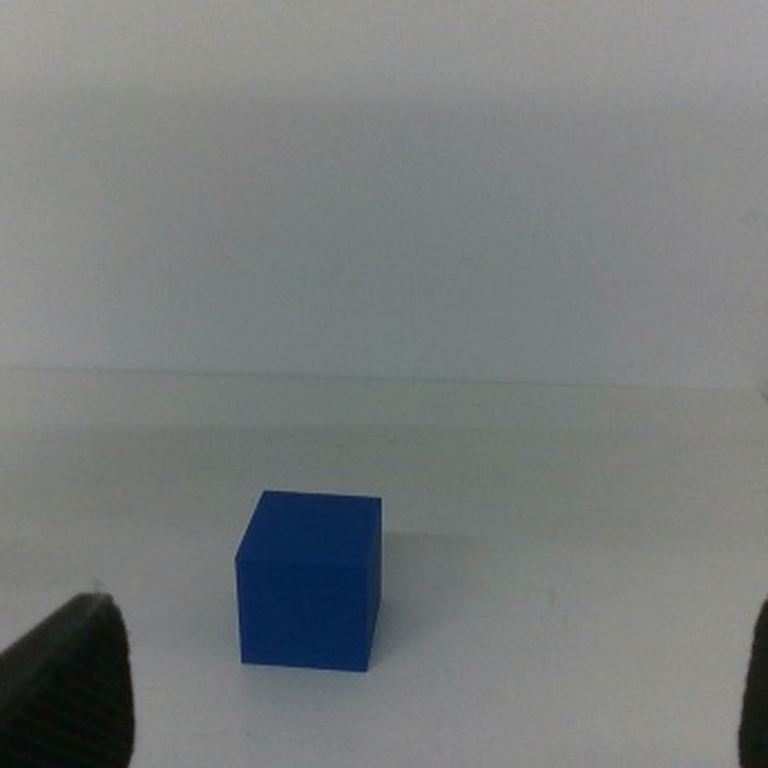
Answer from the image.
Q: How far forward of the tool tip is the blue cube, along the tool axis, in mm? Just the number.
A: 234
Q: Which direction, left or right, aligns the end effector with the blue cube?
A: left
